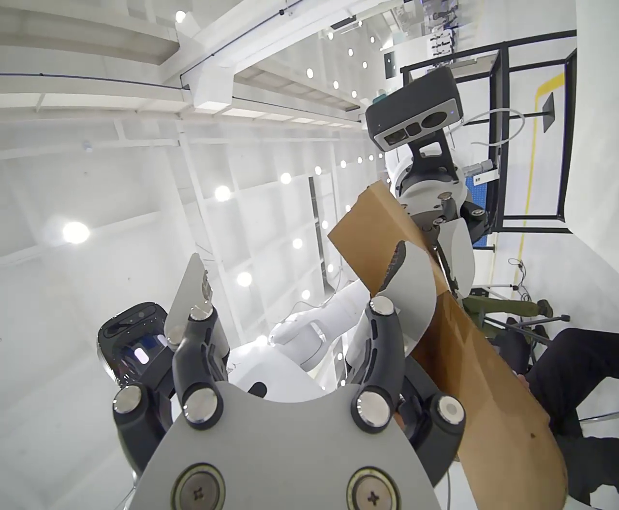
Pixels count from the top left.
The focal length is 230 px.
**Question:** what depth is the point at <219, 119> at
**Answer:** 3.836 meters

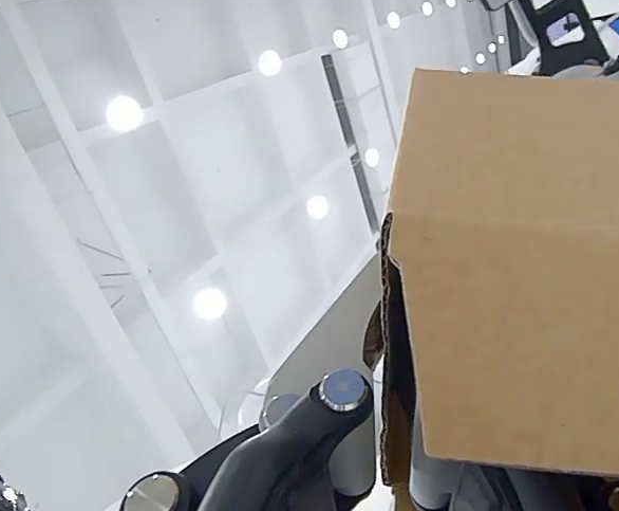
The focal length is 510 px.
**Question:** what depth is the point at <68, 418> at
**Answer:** 3.662 meters

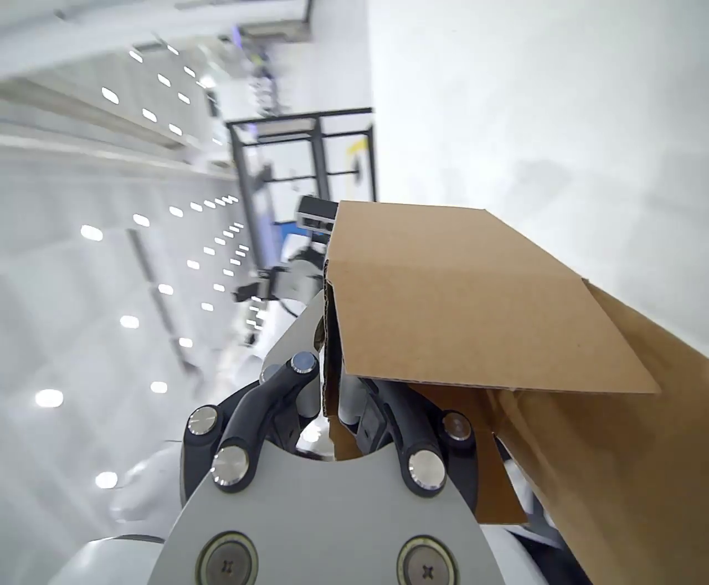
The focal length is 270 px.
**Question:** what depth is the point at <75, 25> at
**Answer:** 2.224 meters

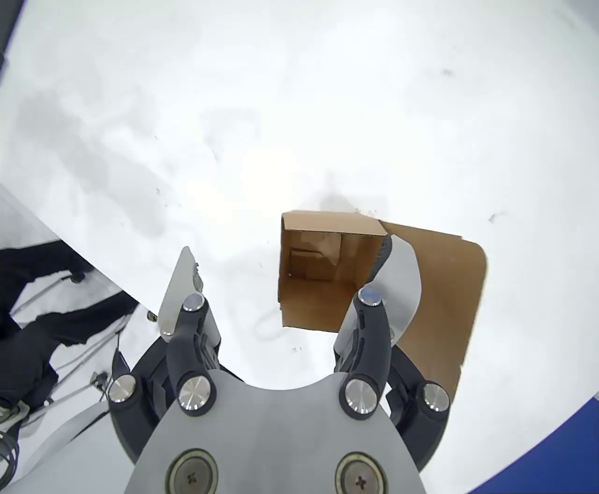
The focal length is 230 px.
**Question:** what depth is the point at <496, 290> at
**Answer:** 0.246 meters

